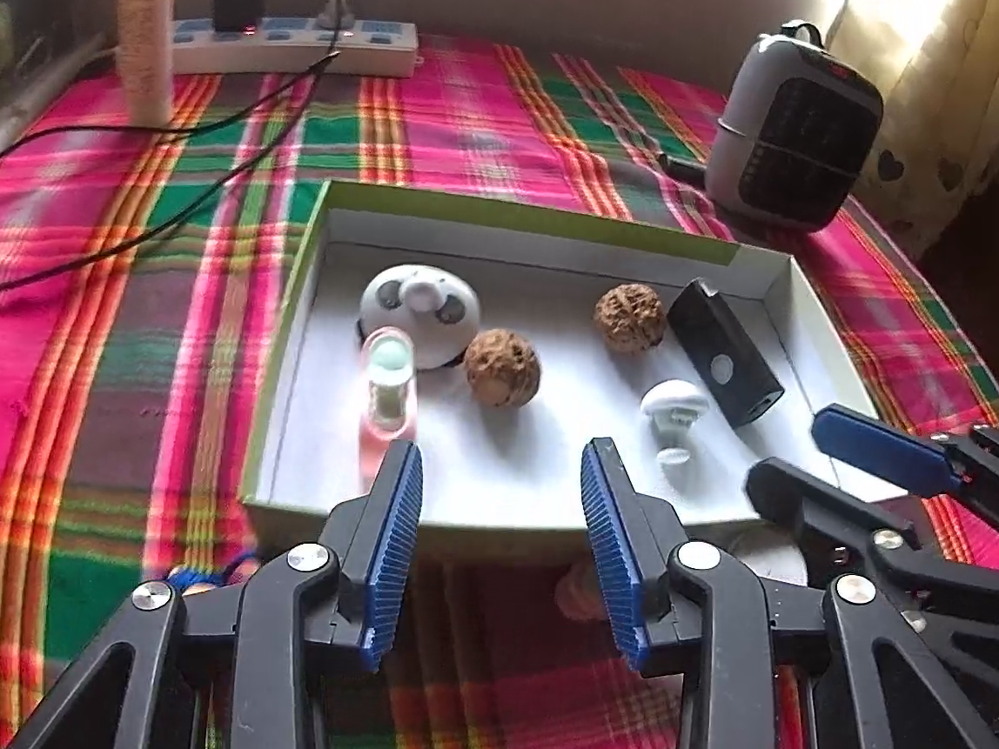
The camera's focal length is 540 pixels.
Wider than 1.2 centimetres? I mean the walnut at (628,317).
Yep

For this photo, is the tray at (498,470) or the walnut at (628,317) closer to the camera? Answer in a sentence.
The nearer one is the tray.

Please compute the straight-line distance between the tray at (498,470) and the walnut at (628,317). Tell me briefly.
approx 8.2 centimetres

